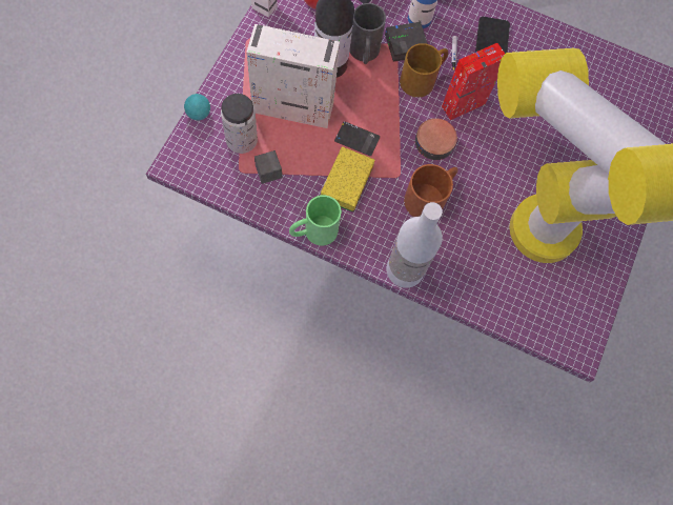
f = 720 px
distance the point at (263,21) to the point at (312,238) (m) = 0.54
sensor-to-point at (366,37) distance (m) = 1.52
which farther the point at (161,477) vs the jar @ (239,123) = point at (161,477)
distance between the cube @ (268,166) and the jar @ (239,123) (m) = 0.11
